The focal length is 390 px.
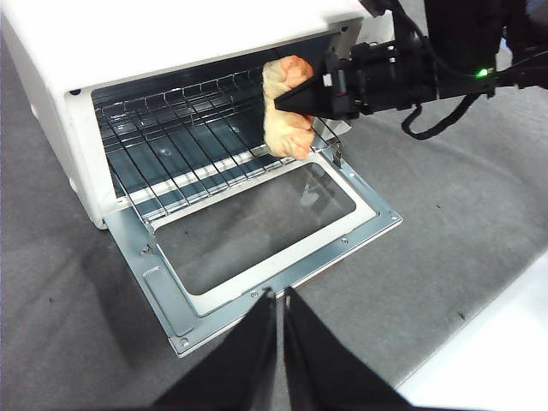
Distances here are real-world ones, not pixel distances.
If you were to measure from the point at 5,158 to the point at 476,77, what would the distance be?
1.651 feet

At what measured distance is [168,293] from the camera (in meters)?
0.353

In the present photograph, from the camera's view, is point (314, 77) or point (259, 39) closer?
point (259, 39)

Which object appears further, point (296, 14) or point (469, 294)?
point (469, 294)

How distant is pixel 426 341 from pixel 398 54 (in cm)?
29.3

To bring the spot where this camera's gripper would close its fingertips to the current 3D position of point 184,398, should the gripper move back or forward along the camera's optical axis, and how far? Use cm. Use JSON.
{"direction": "back", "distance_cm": 5.6}

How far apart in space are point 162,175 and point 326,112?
0.199 meters

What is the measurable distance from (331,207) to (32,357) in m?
0.353

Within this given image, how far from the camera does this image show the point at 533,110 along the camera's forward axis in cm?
73.9

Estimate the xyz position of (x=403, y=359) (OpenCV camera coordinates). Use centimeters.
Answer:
(12.7, 15.8, 40.3)

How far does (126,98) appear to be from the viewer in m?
0.494

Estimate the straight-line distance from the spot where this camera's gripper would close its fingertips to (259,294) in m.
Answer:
0.253

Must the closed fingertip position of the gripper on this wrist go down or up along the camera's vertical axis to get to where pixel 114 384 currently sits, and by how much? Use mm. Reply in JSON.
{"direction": "down", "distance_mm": 126}

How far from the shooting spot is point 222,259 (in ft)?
1.413

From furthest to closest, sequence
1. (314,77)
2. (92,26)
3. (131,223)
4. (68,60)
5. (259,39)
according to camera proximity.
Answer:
(131,223) > (314,77) > (259,39) > (92,26) > (68,60)

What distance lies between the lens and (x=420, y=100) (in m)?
0.333

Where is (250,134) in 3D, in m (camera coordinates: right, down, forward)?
(-0.039, -0.093, 0.507)

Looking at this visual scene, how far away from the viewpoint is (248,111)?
53.0cm

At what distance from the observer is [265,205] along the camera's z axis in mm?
486

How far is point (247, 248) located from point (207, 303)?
10.0 cm

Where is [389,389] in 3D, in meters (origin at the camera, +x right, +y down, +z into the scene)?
(0.019, 0.033, 0.069)

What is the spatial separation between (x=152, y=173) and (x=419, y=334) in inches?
13.52

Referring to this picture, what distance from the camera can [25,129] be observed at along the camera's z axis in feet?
1.609

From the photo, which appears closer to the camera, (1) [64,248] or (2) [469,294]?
(1) [64,248]

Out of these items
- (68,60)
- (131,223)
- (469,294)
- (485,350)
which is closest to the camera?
(68,60)

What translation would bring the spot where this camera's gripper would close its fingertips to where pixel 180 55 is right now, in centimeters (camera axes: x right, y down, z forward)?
(-7.8, -14.5, 17.5)

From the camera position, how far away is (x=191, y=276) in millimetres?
412
